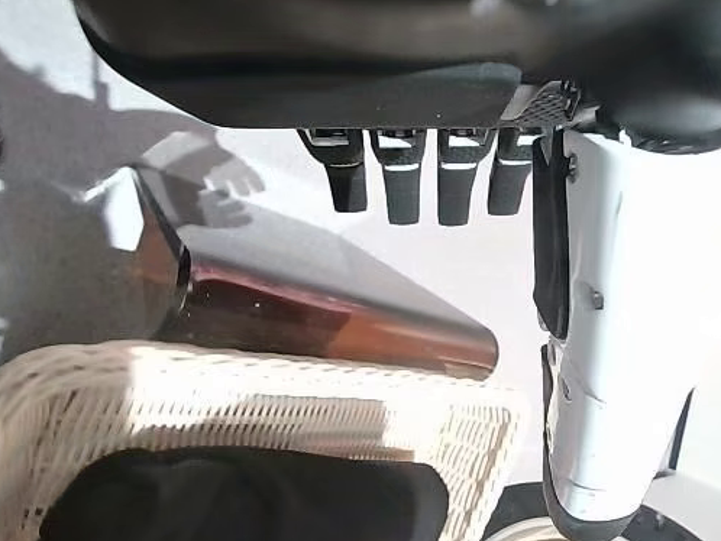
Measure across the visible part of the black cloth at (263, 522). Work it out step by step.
Real span ≈ 23.1 cm
Edge pixels: (40, 532), (445, 515)
Apparent span = √((445 − 40)² + (532 − 515)²) = 405 px
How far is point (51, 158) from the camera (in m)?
0.465
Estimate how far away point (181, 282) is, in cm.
24.9
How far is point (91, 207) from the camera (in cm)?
49.1
